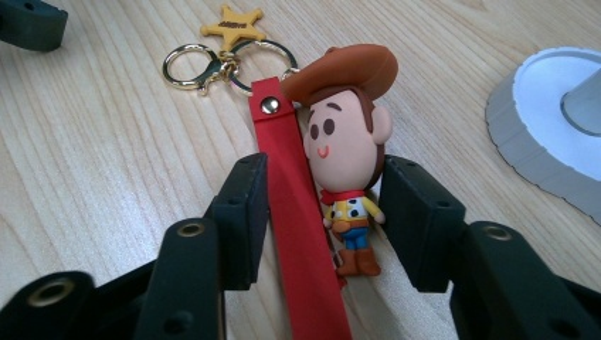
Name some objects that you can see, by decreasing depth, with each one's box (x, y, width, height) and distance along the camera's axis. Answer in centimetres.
1. dark green plastic part: [0, 0, 68, 51], 11.7 cm
2. light gray plastic base: [486, 47, 115, 177], 10.5 cm
3. cowboy figurine keychain: [163, 6, 234, 333], 9.7 cm

